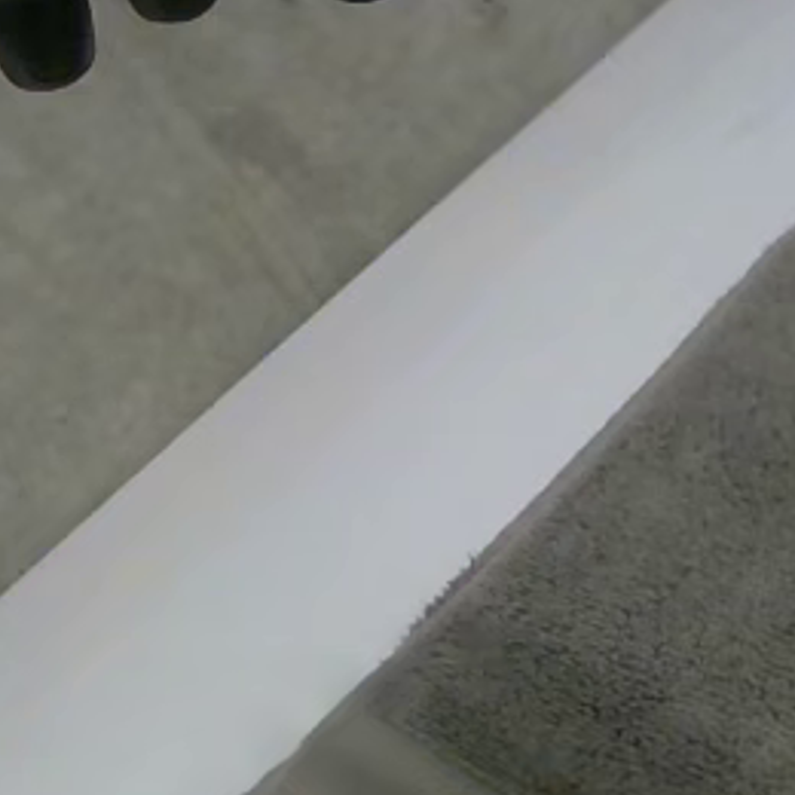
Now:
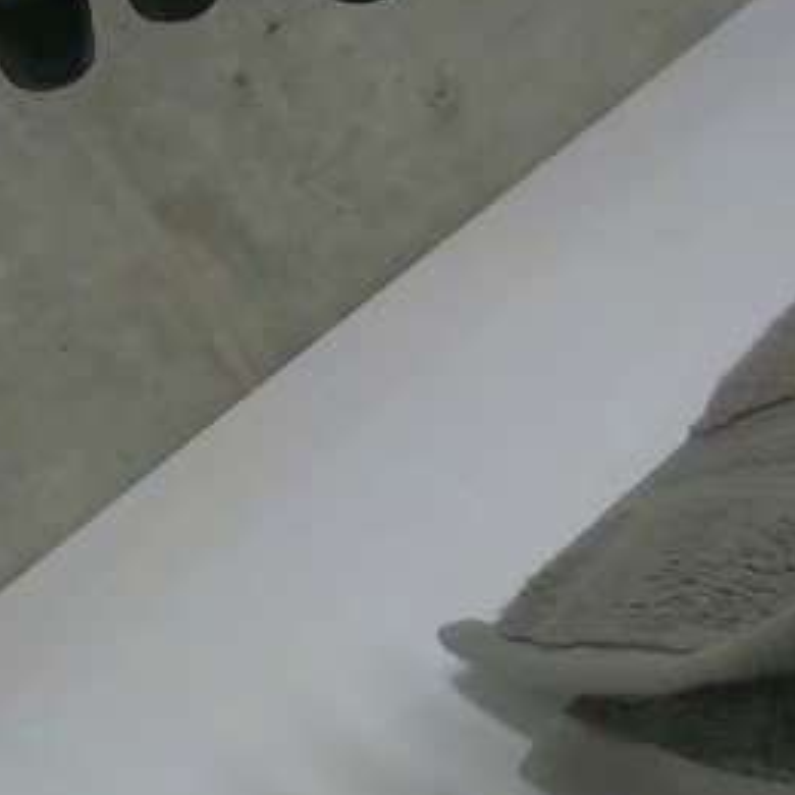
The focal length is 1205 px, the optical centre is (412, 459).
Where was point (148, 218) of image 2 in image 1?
[201, 142]
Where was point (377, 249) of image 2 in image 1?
[431, 163]
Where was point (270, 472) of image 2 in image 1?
[347, 393]
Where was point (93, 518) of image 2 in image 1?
[164, 449]
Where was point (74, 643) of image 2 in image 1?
[166, 572]
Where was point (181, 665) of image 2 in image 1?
[284, 587]
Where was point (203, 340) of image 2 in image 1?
[263, 265]
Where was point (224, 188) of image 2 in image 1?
[276, 107]
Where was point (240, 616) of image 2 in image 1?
[339, 536]
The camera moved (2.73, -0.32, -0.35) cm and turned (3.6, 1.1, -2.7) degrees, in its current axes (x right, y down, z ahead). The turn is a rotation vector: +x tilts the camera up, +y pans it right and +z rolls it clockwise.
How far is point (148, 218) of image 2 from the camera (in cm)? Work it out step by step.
In image 1: (201, 142)
Lens distortion: small
Without the rotation = (201, 142) rotated by (-3.6, -1.1, 2.7) degrees = (194, 211)
Parallax in x = 194 - 148 = 46 px
Pixels from centre = 194 - 412 = -218 px
Depth = (focal length * move right - pixels from centre * move ahead) / parallax = (1205 * 2.73 - (-218) * (-0.35)) / 46 = (3289.65 - 76.3) / 46 = 3213.35 / 46 = 69.9 cm
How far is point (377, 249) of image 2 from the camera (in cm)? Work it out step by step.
In image 1: (431, 163)
Lens distortion: small
Without the rotation = (431, 163) rotated by (-3.6, -1.1, 2.7) degrees = (420, 243)
Parallax in x = 420 - 377 = 43 px
Pixels from centre = 420 - 412 = 8 px
Depth = (focal length * move right - pixels from centre * move ahead) / parallax = (1205 * 2.73 - 8 * (-0.35)) / 43 = (3289.65 - (-2.8)) / 43 = 3292.45 / 43 = 76.6 cm
